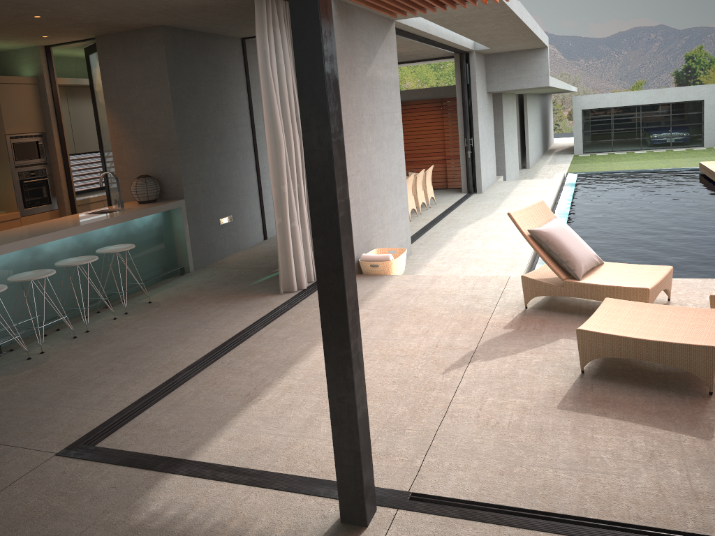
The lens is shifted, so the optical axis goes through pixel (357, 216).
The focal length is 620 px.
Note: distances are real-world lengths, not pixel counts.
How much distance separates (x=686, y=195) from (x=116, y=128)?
10209 millimetres

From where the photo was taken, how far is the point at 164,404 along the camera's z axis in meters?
4.00

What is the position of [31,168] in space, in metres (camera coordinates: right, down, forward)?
(-4.16, -0.61, 7.89)

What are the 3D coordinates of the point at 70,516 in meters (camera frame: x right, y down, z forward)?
(-1.33, 1.39, 2.86)

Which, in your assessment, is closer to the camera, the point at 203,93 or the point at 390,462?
the point at 390,462

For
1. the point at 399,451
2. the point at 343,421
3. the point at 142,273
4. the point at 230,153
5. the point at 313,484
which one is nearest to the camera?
the point at 343,421

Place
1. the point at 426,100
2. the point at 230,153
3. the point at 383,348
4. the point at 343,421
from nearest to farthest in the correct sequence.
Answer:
the point at 343,421
the point at 383,348
the point at 230,153
the point at 426,100

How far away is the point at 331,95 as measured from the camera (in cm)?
235

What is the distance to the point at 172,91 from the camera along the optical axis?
7328 mm

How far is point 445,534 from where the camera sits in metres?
2.51

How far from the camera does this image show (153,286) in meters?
7.04

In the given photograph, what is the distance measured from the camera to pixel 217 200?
26.7ft

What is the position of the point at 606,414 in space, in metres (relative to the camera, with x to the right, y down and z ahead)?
(1.37, 1.09, 3.39)

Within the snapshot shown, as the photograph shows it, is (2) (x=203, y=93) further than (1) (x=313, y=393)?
Yes

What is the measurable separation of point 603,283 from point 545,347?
85 cm

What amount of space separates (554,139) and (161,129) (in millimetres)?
38788

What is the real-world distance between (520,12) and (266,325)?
6.52 m

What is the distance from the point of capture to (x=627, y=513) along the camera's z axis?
2577 millimetres

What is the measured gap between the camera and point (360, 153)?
7077 millimetres

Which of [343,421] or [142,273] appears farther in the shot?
[142,273]

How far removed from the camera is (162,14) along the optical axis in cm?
653

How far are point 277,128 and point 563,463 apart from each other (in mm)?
4101

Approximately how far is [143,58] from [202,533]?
6.00m
